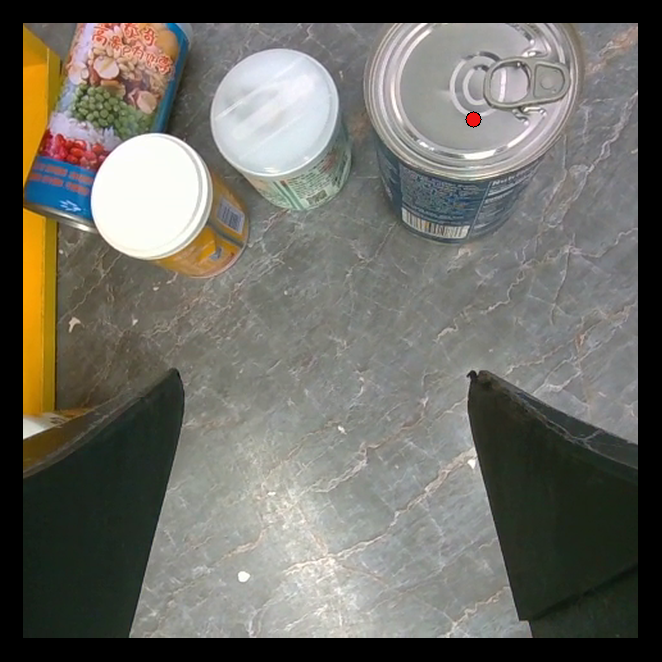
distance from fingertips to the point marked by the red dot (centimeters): 12.8
